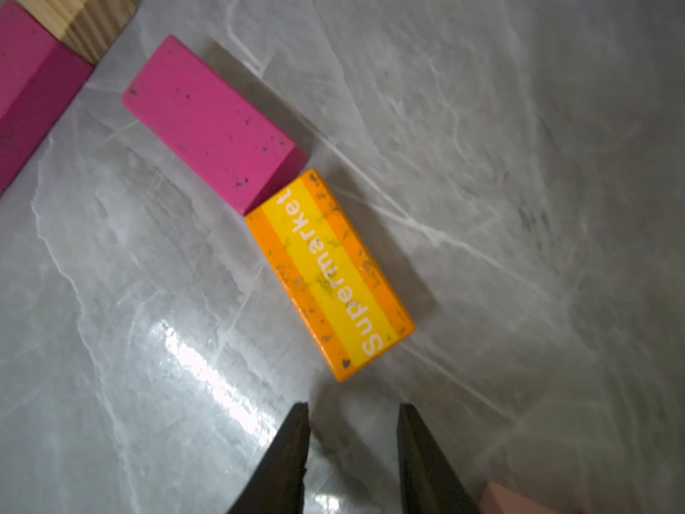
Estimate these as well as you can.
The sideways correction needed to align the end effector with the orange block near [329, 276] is 8 millimeters to the left.
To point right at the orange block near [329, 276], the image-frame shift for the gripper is up.
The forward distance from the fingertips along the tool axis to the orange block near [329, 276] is 15 millimeters.
